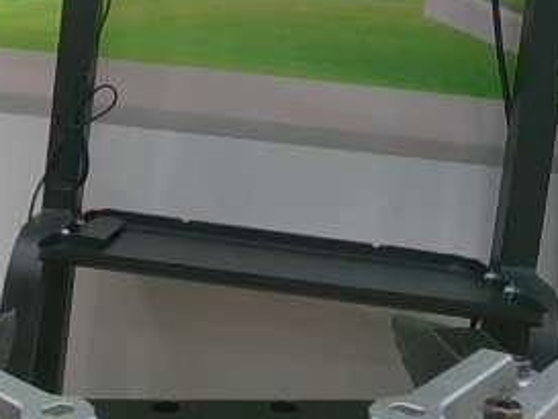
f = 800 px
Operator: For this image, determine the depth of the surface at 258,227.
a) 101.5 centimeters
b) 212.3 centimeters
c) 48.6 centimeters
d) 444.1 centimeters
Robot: a
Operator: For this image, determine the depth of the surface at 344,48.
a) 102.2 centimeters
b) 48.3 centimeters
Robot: a
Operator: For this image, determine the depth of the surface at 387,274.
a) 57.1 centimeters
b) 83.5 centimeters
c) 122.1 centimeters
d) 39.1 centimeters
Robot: b
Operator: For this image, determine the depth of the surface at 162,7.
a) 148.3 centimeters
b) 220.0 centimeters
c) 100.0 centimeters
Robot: c
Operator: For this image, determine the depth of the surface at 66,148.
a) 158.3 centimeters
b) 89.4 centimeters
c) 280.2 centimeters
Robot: b
